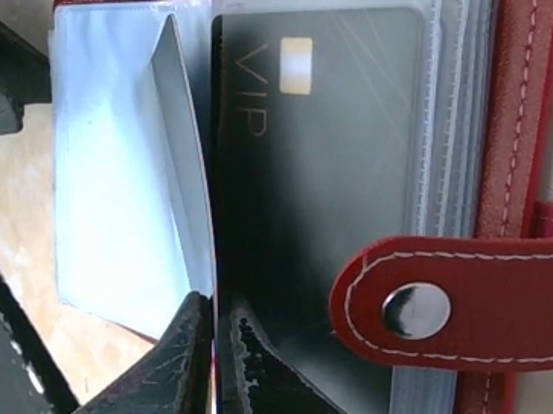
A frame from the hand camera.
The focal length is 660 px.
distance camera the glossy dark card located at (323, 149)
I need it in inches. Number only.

5.2

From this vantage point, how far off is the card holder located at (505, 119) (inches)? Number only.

4.4

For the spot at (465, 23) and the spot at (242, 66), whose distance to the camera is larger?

spot at (242, 66)

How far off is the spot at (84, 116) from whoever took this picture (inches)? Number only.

7.6

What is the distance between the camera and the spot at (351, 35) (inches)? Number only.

4.9

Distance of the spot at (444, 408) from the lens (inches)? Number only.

4.8

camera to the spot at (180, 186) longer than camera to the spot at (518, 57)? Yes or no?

Yes.

